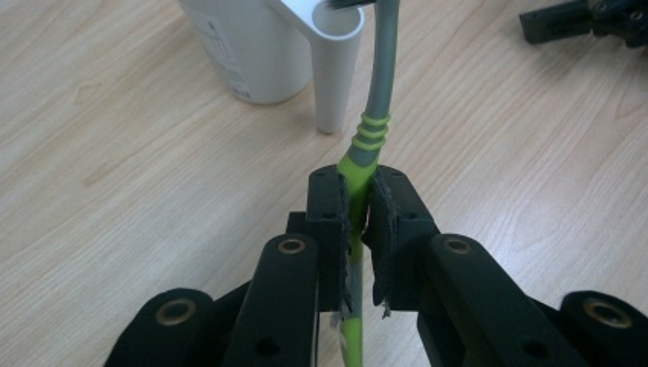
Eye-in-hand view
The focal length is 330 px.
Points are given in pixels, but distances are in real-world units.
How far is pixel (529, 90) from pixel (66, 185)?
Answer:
Roughly 12.7 in in a straight line.
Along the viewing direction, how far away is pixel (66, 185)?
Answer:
Around 8.4 in.
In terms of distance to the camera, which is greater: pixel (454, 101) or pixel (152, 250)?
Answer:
Pixel (454, 101) is more distant.
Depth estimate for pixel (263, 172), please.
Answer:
Roughly 8.5 in from the viewpoint.
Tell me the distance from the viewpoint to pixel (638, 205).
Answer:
I'd say 8.3 in.
